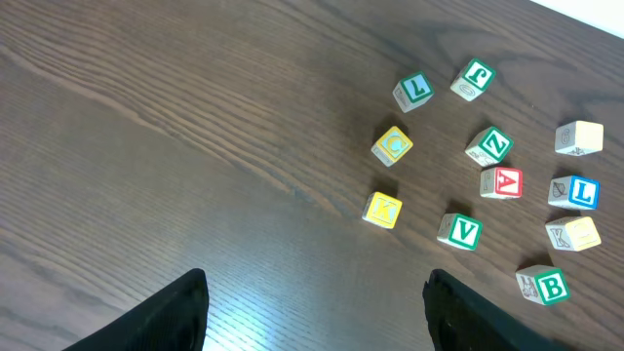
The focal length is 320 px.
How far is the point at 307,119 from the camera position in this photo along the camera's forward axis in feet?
1.218

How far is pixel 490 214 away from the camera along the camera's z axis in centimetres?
35.8

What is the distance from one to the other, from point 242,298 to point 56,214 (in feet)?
0.751

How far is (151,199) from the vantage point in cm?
35.4

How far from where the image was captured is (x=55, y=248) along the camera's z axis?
344 mm

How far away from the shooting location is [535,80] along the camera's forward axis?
38.4cm

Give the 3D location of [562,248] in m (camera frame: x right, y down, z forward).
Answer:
(0.270, 0.079, 0.342)

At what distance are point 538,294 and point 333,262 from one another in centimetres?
21.0

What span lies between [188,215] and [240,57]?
19.7 cm

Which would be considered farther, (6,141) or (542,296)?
(6,141)

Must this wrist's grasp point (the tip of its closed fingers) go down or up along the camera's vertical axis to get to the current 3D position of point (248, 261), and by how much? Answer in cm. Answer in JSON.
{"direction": "down", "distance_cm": 6.0}

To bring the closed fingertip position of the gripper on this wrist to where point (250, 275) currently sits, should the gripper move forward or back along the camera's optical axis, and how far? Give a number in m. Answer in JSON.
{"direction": "forward", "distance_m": 0.248}

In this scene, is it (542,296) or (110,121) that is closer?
(542,296)

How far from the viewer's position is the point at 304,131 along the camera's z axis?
369mm

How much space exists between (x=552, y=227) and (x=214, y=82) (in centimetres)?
41.9

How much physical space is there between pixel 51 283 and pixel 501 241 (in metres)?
0.497

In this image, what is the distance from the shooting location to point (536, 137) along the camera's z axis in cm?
37.3

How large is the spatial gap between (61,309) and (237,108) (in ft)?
0.943

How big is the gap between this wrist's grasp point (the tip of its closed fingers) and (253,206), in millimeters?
268

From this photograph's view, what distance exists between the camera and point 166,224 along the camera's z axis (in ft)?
1.148

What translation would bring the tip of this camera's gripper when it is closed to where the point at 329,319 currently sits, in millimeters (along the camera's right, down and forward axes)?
(16, 120, 243)

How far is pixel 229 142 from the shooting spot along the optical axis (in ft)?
1.198

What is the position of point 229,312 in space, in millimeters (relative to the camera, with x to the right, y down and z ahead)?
(-91, 146, 337)

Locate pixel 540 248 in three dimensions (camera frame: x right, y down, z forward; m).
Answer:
(0.254, 0.081, 0.353)
